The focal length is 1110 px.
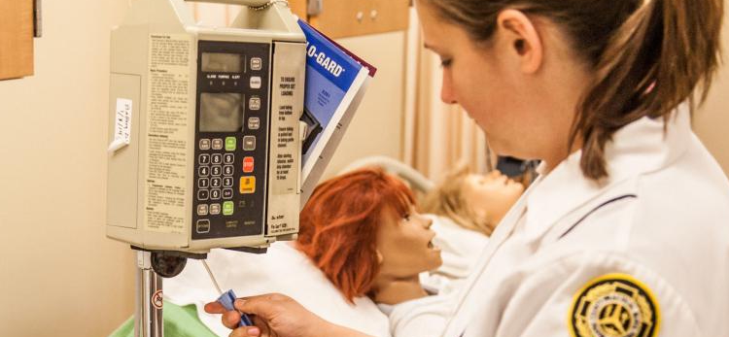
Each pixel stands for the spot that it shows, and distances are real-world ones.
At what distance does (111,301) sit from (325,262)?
0.60 meters

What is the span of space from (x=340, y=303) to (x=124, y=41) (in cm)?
138

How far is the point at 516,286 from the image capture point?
1.07 m

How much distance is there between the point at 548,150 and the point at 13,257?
1622mm

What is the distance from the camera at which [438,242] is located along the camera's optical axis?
3.18 m

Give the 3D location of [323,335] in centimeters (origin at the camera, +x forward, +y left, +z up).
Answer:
(152, 6, -23)

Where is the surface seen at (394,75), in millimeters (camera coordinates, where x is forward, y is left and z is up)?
(3973, -104, 332)

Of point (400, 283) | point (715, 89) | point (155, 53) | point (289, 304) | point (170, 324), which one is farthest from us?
point (715, 89)

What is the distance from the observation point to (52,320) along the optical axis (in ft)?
8.52

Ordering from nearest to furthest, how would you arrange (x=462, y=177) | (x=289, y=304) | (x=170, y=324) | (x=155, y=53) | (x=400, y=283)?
(x=155, y=53) < (x=289, y=304) < (x=170, y=324) < (x=400, y=283) < (x=462, y=177)

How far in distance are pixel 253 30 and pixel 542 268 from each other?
439mm

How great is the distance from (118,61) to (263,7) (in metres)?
0.22

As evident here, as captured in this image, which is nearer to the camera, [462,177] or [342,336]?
[342,336]

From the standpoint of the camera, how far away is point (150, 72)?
3.90 feet

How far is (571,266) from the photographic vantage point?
3.39ft

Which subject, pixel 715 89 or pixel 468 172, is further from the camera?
pixel 715 89

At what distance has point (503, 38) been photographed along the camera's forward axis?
1.13 meters

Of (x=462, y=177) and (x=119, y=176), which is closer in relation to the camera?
(x=119, y=176)

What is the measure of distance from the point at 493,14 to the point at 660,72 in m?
0.17

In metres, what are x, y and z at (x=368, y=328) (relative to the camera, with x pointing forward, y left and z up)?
(2.49, -0.01, -0.36)

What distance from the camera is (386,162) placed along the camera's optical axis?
3.41 metres

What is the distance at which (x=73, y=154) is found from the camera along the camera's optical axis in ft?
8.47

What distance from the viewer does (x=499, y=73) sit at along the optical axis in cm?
115
